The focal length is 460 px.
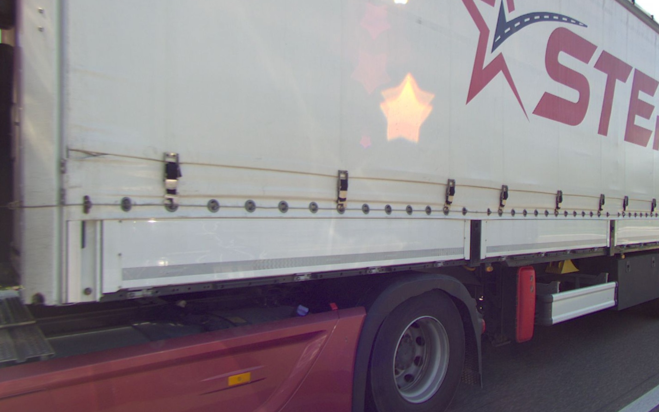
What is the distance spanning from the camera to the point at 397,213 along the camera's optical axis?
3.04 metres

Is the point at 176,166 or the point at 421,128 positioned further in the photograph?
the point at 421,128

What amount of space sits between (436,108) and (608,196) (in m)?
3.04

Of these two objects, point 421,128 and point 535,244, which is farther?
point 535,244

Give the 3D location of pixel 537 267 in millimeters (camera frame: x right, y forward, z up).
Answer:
(2432, 5210, -689)

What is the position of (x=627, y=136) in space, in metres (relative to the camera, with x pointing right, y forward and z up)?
(3.50, 5.22, 0.79)

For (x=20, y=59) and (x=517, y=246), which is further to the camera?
(x=517, y=246)

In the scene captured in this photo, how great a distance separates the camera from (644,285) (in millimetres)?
5734

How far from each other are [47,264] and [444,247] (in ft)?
7.57

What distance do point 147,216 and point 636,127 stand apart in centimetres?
577

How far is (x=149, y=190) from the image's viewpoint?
2119mm

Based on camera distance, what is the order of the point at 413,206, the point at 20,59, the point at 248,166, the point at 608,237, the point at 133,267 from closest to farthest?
the point at 20,59 < the point at 133,267 < the point at 248,166 < the point at 413,206 < the point at 608,237

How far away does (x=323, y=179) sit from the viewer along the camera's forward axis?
8.66ft

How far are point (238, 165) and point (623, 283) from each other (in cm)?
515

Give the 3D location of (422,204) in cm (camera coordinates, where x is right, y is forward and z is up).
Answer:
(66, 320, 1)

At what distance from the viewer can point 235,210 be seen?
2348 millimetres

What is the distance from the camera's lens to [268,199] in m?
2.43

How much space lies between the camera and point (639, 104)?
18.0 ft

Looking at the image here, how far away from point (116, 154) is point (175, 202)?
21.3 inches

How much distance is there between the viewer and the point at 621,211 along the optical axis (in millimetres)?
5138

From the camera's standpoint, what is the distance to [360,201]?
2.86m

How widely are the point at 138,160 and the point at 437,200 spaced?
79.0 inches

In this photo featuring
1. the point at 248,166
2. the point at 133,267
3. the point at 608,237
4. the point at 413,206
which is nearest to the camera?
the point at 133,267
